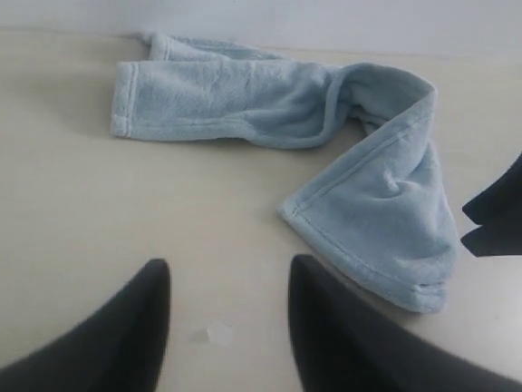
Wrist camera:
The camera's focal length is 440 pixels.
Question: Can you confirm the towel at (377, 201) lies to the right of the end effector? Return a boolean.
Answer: True

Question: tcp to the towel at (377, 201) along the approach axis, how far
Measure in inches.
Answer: Around 12.2 inches.

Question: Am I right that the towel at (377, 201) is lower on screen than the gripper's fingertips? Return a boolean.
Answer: False.

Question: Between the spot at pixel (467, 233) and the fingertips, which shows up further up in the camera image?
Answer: The spot at pixel (467, 233).

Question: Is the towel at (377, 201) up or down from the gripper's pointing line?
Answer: Down.

